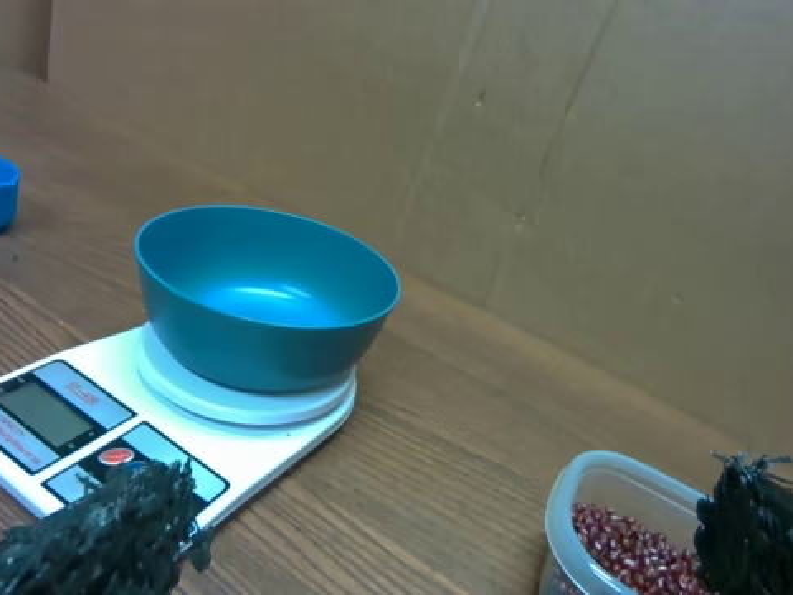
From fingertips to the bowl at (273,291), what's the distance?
35.8 cm

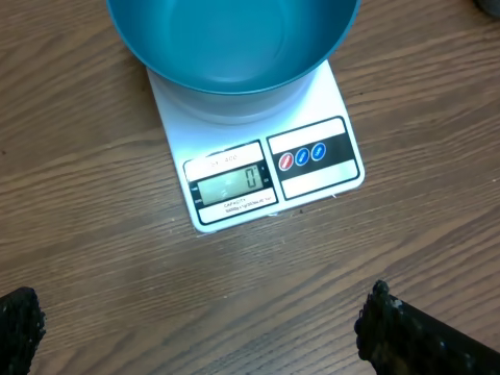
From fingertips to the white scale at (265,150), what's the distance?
20.5 cm

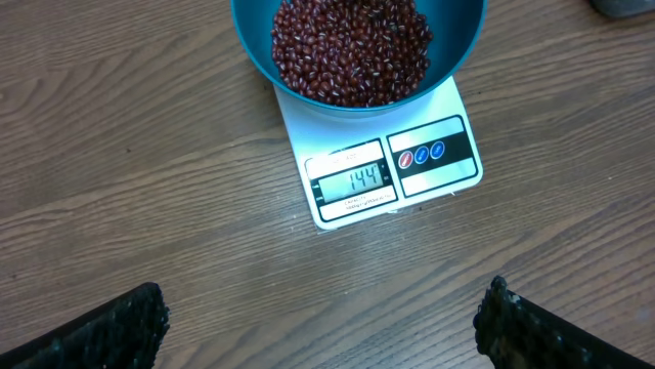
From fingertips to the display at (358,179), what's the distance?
19.4 cm

